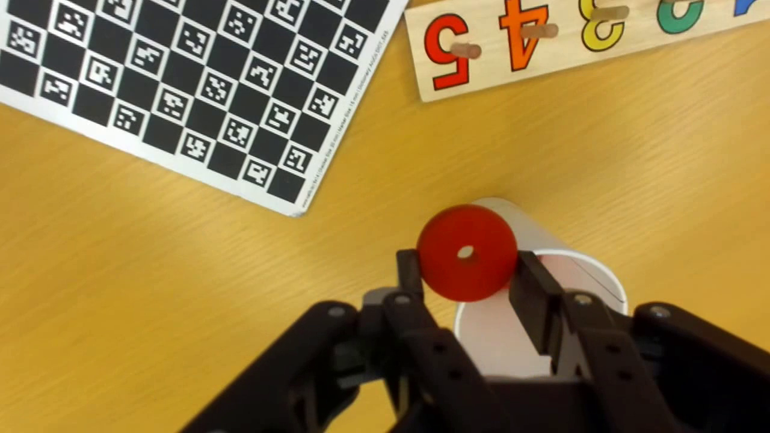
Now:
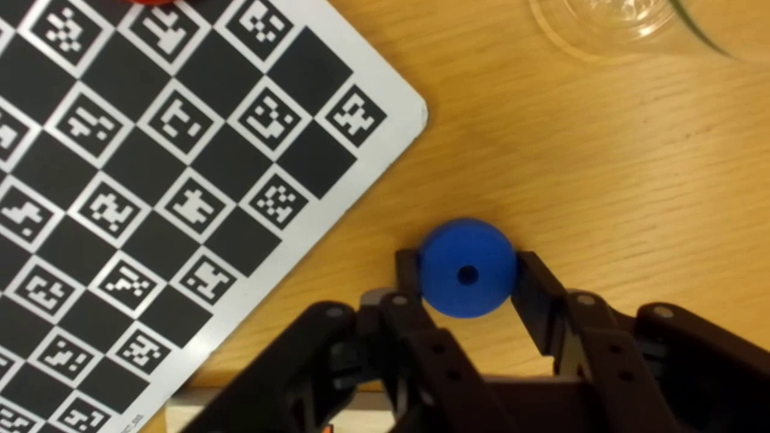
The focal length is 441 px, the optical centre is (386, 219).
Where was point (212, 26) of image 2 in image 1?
out of view
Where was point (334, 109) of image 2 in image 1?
out of view
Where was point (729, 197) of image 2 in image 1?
out of view
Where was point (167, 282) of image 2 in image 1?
out of view
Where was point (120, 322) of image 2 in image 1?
out of view
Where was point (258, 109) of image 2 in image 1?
out of view
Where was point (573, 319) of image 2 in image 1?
on the gripper
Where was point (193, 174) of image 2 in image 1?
out of view
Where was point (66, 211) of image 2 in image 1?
out of view
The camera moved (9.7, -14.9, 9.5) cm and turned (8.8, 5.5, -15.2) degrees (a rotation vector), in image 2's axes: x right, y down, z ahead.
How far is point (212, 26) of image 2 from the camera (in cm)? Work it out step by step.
In image 1: out of view, so can't triangulate
Estimated depth ~ 13.5 cm
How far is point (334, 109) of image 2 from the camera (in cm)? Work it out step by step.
In image 1: out of view, so can't triangulate
Estimated depth ~ 14.6 cm
